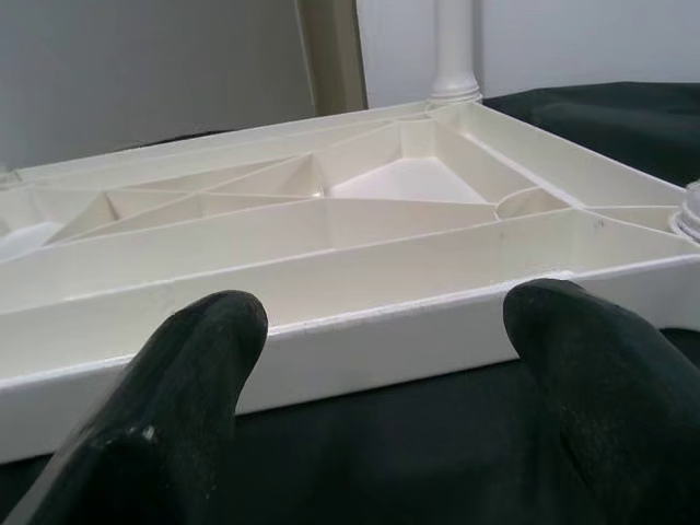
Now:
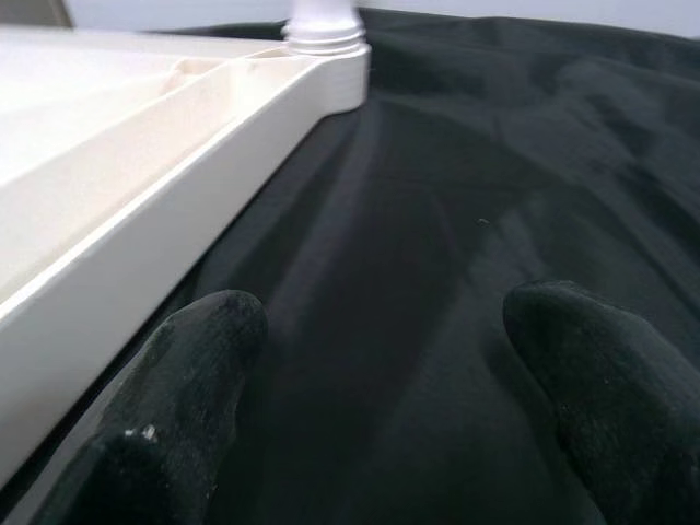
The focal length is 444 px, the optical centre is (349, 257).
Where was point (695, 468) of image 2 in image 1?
on the gripper
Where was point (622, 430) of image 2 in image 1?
on the gripper
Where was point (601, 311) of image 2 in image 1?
on the gripper
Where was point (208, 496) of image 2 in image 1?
on the gripper
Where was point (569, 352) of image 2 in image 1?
on the gripper
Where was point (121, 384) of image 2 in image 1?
on the gripper
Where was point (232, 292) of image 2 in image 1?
on the gripper
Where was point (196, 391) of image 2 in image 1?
on the gripper
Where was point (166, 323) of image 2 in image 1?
on the gripper
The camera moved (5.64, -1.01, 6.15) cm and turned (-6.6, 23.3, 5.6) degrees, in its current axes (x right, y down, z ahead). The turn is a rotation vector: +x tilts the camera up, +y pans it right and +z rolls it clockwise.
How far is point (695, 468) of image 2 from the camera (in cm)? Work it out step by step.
Same point in image 1: it moves with the camera, so can't triangulate
Depth by eye ~ 5.4 cm
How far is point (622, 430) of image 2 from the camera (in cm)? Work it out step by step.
Same point in image 1: it moves with the camera, so can't triangulate
Depth by eye ~ 6.5 cm
